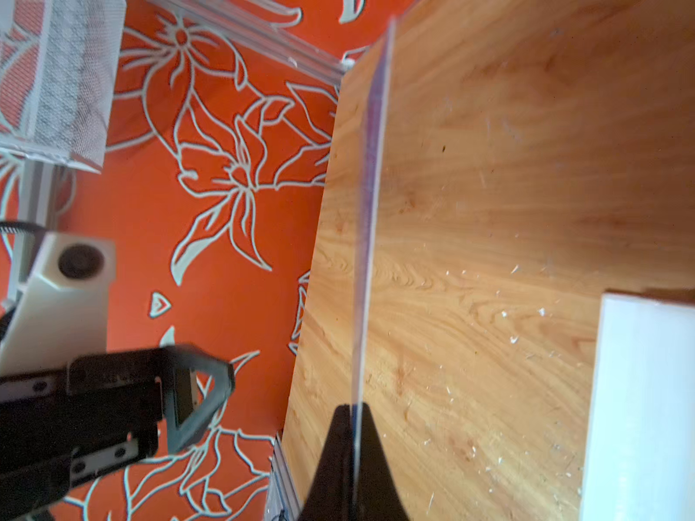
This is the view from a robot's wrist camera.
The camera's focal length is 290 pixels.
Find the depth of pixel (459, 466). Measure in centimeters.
23.3
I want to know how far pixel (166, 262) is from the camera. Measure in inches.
21.4
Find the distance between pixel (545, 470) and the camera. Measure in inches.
7.0
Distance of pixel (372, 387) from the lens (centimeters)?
35.8
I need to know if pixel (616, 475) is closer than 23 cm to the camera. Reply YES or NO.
YES
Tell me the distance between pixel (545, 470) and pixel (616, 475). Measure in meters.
0.040
